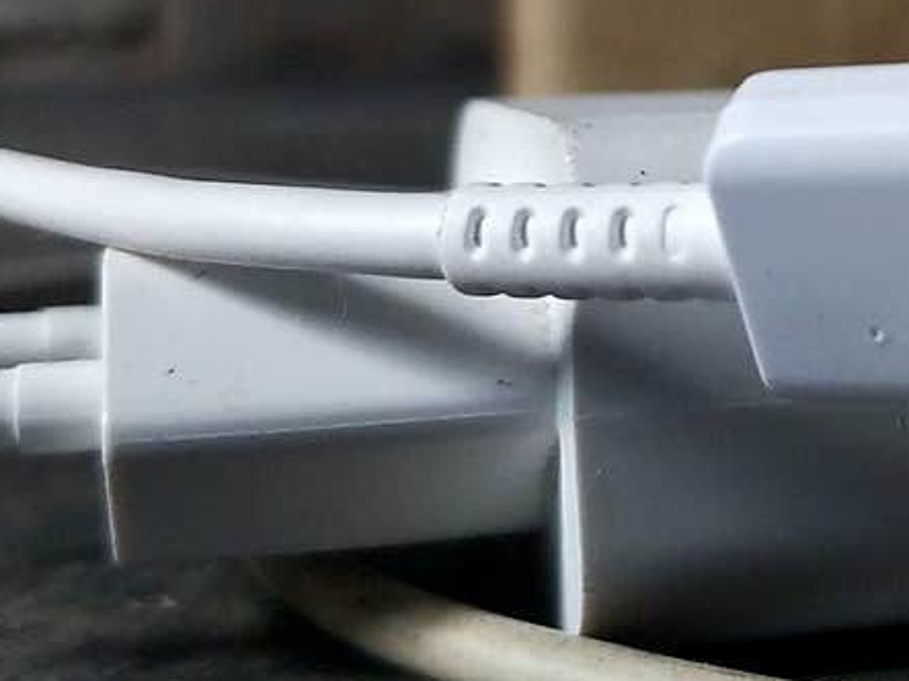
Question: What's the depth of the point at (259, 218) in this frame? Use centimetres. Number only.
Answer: 17.6

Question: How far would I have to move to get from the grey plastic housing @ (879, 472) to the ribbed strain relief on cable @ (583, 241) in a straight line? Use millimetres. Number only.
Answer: 28

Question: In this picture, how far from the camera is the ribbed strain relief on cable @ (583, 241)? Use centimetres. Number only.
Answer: 16.7

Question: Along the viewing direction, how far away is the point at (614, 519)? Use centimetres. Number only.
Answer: 18.2

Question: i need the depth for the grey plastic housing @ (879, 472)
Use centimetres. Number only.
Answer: 18.6

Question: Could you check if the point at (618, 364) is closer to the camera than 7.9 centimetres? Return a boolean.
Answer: False

